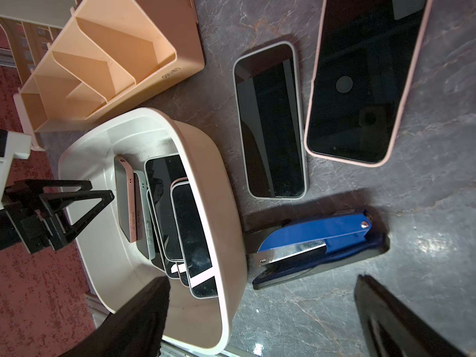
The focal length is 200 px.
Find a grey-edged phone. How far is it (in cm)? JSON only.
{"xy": [200, 269], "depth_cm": 27.5}
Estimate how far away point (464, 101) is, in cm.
14.8
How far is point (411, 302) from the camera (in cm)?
19.3
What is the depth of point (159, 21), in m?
0.199
